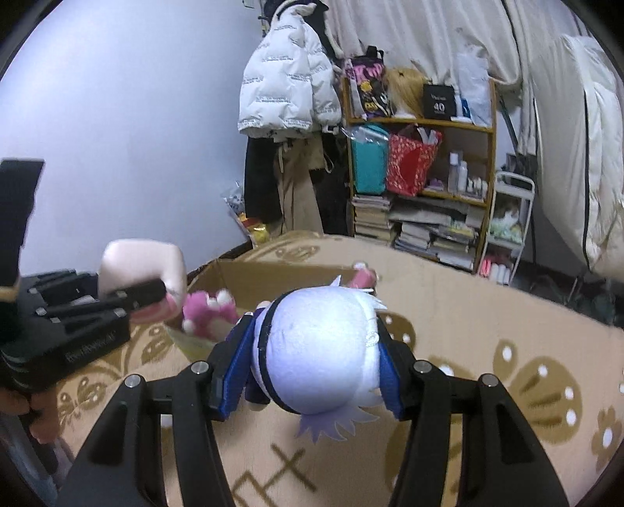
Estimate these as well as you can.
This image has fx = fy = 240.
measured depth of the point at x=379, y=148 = 36.2 inches.
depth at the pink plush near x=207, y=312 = 10.8 inches.
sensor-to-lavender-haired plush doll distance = 3.6 inches.
